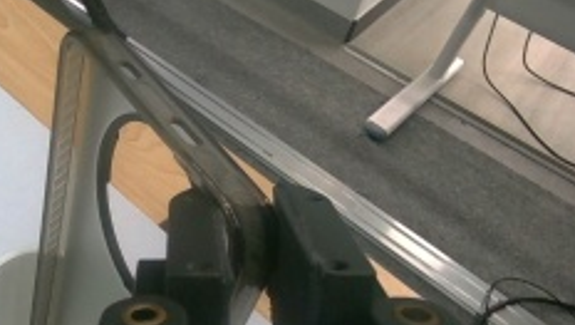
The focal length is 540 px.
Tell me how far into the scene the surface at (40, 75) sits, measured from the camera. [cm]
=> 41 centimeters.
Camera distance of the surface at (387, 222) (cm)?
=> 129 centimeters.
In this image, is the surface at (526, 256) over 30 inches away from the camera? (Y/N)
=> Y.
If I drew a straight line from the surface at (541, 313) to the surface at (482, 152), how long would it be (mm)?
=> 475 millimeters.
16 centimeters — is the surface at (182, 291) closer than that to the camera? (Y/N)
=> Y.
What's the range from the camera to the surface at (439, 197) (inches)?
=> 55 inches.
